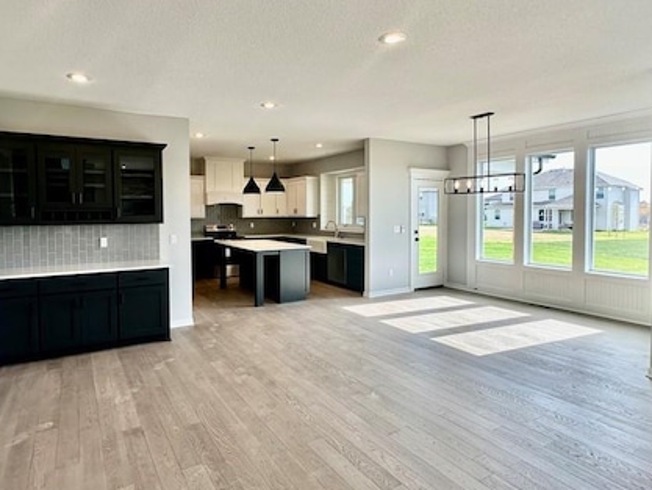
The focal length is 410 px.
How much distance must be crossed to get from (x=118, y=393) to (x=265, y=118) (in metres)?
3.60

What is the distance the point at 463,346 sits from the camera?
179 inches

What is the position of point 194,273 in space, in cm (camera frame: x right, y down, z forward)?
(-294, 60, 881)

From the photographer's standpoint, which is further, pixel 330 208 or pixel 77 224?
pixel 330 208

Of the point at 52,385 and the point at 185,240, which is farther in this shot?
the point at 185,240

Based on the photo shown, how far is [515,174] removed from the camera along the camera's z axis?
21.0 ft

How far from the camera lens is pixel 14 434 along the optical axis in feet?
8.57

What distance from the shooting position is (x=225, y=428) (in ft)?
9.15

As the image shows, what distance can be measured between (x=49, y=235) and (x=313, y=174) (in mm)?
6171

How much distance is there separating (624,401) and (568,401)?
433 millimetres

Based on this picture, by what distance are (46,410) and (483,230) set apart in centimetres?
683

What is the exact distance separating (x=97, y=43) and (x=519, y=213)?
6.25 m

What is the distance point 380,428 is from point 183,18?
2974 mm

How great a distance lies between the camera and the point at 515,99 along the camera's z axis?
14.9 feet

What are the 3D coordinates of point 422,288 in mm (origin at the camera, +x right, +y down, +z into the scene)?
(1770, 791, 7792)

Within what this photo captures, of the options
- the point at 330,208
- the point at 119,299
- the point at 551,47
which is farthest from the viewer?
the point at 330,208

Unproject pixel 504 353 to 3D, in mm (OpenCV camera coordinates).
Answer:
(1809, 1094, 4380)

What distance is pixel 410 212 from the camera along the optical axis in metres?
7.43

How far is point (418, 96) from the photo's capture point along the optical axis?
4.34 meters

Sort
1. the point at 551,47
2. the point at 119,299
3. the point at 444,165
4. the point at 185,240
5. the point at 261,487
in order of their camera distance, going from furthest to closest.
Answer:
the point at 444,165 > the point at 185,240 > the point at 119,299 > the point at 551,47 > the point at 261,487

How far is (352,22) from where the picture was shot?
2556mm

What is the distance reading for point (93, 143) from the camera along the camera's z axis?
13.9 ft
